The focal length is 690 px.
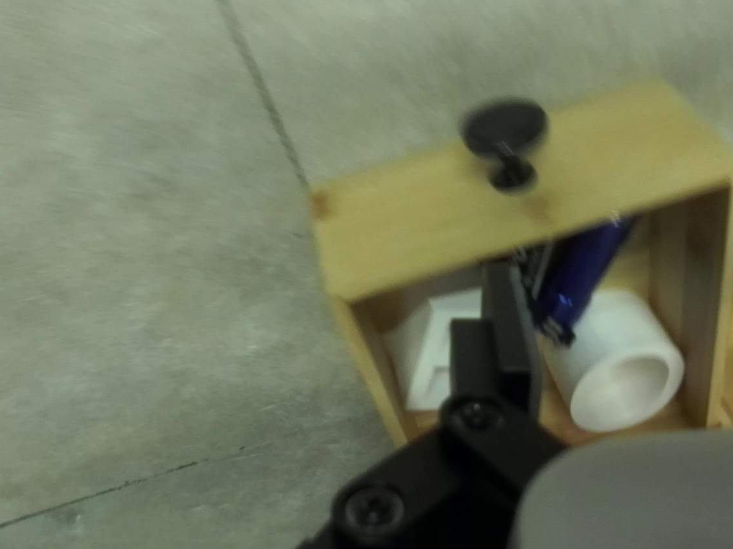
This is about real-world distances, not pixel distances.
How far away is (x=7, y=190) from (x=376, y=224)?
0.138m

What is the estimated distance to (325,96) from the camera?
263mm

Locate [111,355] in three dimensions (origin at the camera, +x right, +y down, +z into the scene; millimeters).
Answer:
(-120, 39, 341)

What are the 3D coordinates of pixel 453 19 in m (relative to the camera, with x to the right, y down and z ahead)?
(0.032, -0.093, 0.250)

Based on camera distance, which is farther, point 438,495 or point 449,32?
point 449,32

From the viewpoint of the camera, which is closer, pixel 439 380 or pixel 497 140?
pixel 497 140

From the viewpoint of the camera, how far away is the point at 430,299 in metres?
0.340

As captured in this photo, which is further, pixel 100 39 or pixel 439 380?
pixel 439 380

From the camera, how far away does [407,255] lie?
0.242m

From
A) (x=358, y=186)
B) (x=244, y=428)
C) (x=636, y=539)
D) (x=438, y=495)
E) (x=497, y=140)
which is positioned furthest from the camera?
(x=244, y=428)

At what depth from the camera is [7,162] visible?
0.858ft

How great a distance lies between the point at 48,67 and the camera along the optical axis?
0.239 meters

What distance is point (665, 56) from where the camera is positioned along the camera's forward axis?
275mm

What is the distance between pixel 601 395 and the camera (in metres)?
0.346

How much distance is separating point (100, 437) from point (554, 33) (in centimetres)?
30.5

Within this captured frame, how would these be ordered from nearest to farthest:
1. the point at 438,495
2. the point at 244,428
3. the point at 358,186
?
the point at 438,495, the point at 358,186, the point at 244,428

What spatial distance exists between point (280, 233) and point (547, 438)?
0.723ft

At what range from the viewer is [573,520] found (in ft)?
0.236

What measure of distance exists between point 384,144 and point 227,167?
6.3 cm

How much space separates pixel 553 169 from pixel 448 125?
5.0 cm

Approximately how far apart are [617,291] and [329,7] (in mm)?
203

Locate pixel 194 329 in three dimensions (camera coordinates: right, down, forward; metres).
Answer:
(-0.082, 0.026, 0.339)

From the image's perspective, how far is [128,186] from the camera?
277 millimetres
